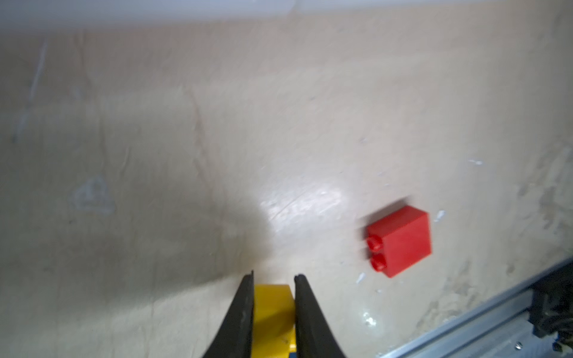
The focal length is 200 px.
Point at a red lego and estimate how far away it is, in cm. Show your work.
Location: (399, 240)
Opposite edges: (369, 257), (429, 224)
Apparent size = √((429 − 369)² + (257 − 224)²) = 68 px
Real size ≈ 4.5 cm
Distance from the camera = focal length × real size / apparent size = 200 × 4.5 / 68 = 13.2 cm
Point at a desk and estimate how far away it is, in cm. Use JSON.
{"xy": [186, 155], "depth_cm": 10.0}
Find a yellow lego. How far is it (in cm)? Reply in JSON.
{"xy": [272, 310], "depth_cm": 8.0}
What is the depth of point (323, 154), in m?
0.122
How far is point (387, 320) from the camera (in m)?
0.165
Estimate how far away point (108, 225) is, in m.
0.096
